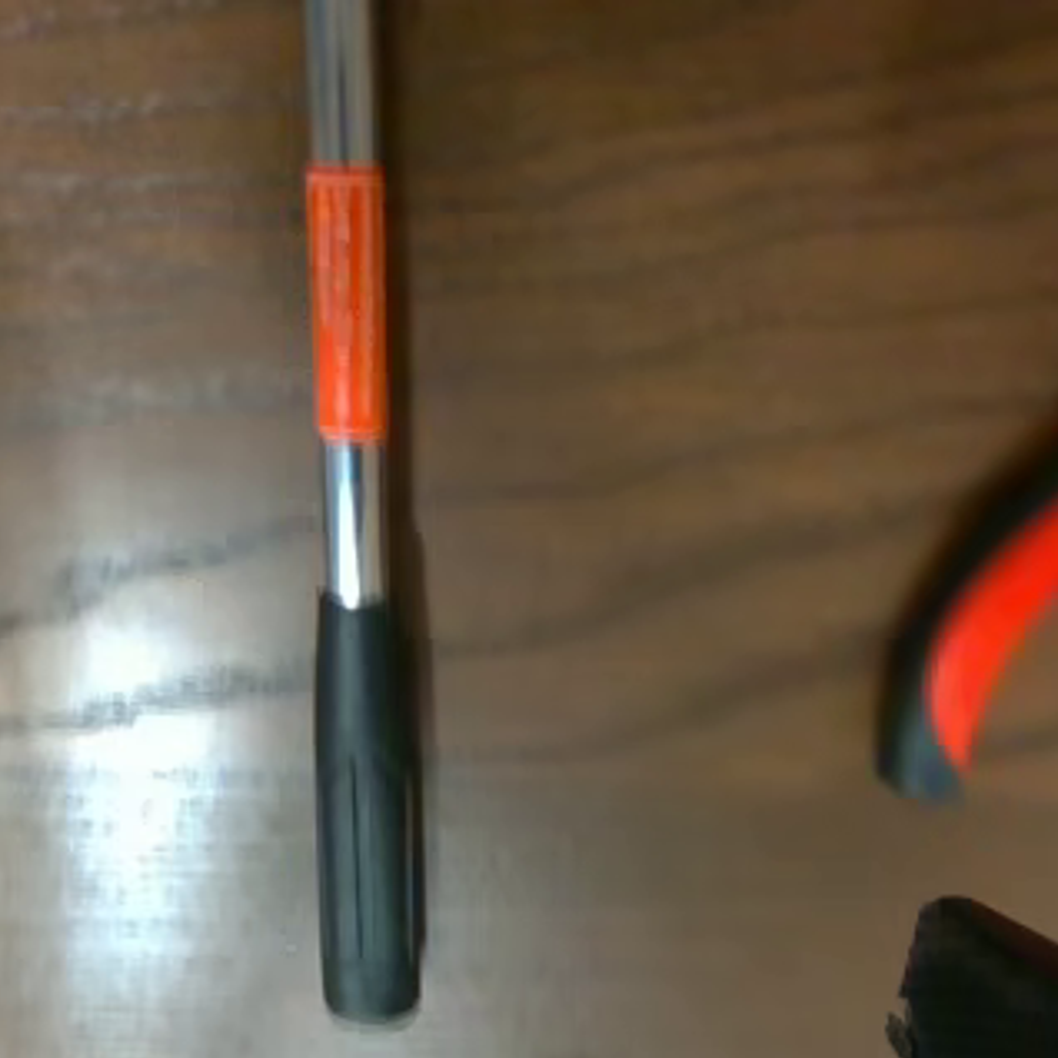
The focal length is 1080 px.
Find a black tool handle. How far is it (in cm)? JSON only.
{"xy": [360, 716], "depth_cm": 16.7}
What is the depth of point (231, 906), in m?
0.193
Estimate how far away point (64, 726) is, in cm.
18.1
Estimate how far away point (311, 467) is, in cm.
16.1
